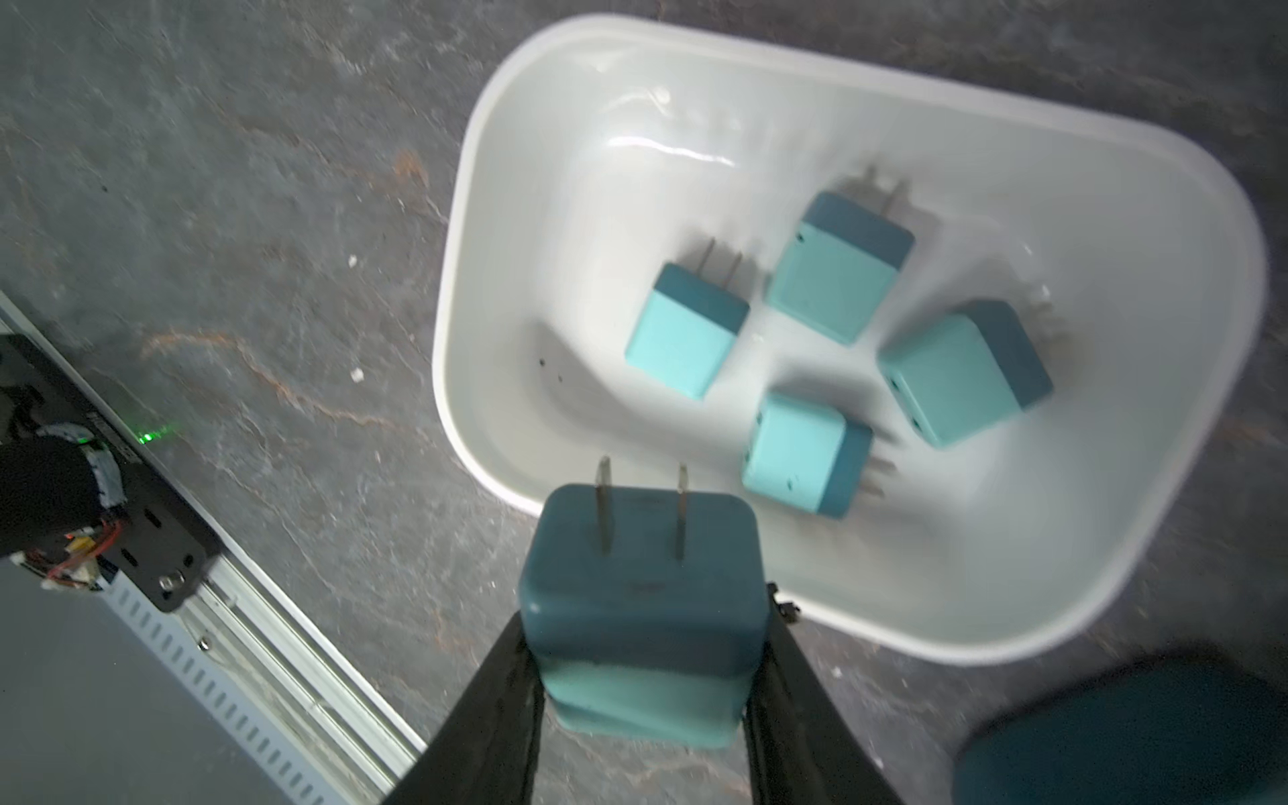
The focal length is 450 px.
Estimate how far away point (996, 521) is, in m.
0.209
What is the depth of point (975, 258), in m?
0.195
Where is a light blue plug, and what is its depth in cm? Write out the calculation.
Location: (963, 373)
Opposite edges: (937, 321), (992, 425)
Apparent size = √((992 − 937)² + (425 − 321)²) = 118 px
True size ≈ 4.4 cm
Distance from the camera = focal length × true size / apparent size = 450 × 4.4 / 118 = 16.8 cm
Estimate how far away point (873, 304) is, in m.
0.179
